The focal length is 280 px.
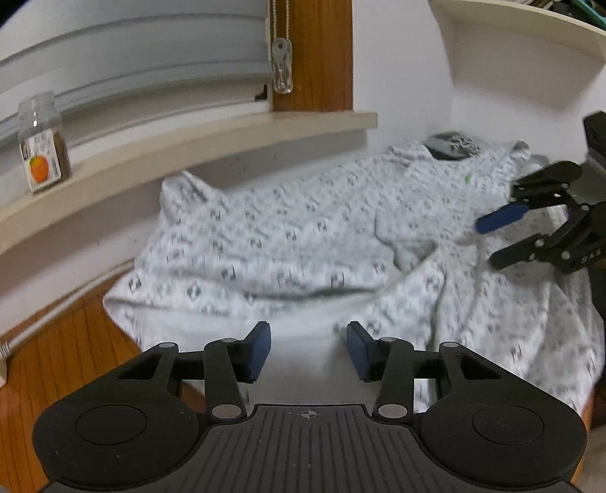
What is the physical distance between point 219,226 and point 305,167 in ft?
0.731

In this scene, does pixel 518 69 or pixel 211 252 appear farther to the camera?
pixel 518 69

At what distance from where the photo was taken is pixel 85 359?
0.507ft

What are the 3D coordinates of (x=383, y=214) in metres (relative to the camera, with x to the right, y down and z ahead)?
(0.080, -0.050, 0.302)

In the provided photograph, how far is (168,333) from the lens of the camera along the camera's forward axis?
0.163m

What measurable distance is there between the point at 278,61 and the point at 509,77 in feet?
2.465

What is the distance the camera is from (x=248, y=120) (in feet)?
1.077

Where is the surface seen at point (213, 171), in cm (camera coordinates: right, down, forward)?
(-11.4, -10.4, 30.8)

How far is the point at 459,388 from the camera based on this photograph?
6.3cm

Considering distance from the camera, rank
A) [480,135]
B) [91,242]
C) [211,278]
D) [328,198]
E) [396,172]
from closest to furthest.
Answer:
1. [211,278]
2. [91,242]
3. [328,198]
4. [396,172]
5. [480,135]

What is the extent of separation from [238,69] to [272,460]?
0.435 meters

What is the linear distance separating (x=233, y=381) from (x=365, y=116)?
17.45 inches

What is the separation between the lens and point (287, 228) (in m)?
0.262

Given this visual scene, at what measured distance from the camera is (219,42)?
11.53 inches

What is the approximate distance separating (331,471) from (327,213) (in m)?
0.269

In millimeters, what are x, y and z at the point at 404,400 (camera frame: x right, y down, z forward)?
(24, 36, 63)

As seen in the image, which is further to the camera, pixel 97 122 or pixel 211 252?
pixel 97 122

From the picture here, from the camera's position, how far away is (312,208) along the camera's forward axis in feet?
0.990

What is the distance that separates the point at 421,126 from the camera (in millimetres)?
646

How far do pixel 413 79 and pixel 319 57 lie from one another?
0.340m

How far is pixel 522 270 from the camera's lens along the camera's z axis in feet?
0.666

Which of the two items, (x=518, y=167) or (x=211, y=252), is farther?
(x=518, y=167)

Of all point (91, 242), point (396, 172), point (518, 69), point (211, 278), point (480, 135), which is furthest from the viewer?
point (480, 135)
